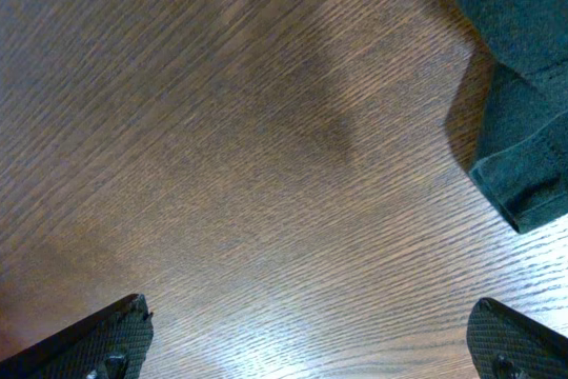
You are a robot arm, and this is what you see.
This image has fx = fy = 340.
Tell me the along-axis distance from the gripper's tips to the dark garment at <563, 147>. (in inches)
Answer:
1.8 inches.
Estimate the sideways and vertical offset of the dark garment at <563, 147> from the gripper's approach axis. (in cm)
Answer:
Right by 9.2 centimetres, up by 3.4 centimetres.
